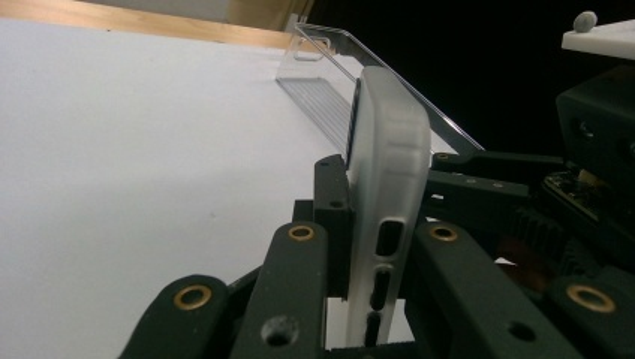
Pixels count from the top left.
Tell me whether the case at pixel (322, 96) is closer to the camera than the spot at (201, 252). no
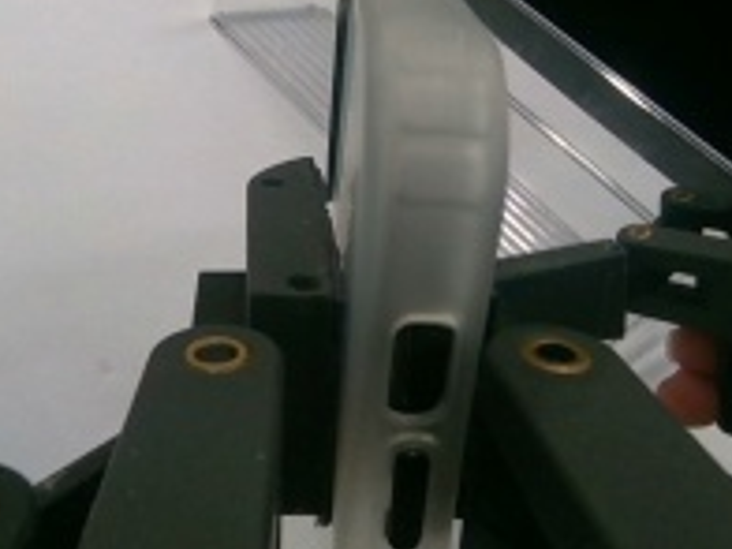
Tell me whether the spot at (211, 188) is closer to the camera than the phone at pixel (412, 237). no
